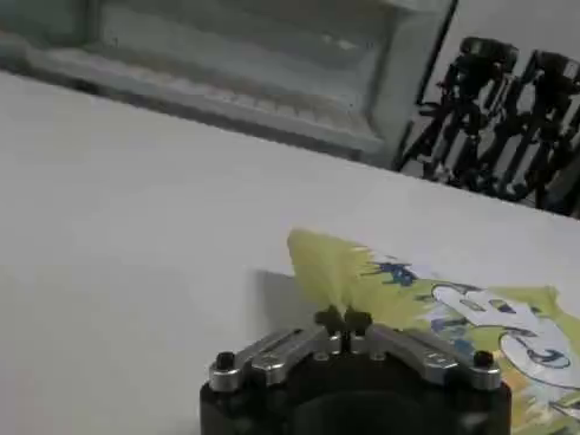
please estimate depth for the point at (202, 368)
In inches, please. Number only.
8.4
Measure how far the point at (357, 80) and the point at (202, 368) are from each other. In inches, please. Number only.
50.3
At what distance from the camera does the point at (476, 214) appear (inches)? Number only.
21.4
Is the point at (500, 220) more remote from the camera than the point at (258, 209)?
yes
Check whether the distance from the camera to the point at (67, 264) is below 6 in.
no
